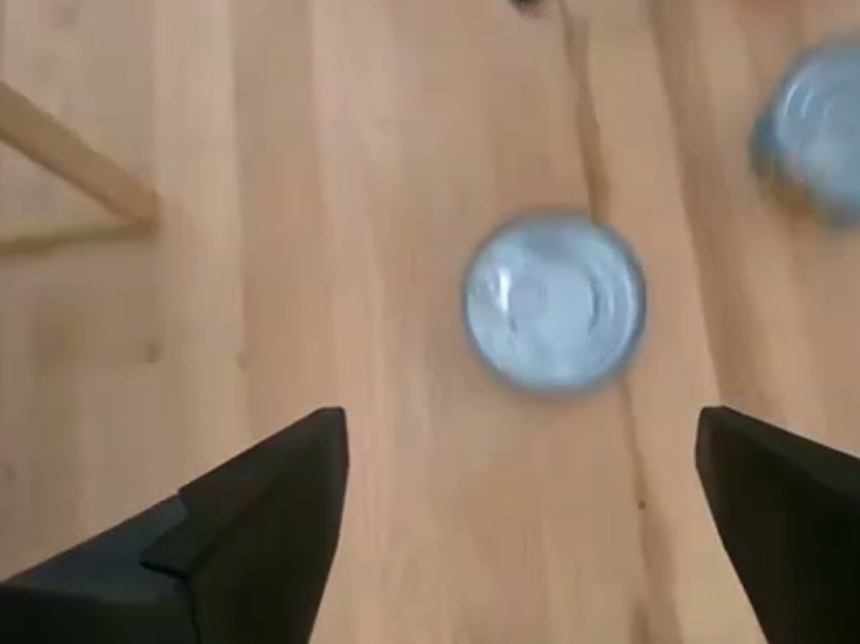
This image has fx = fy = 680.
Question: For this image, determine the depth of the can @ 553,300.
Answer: around 12.3 in

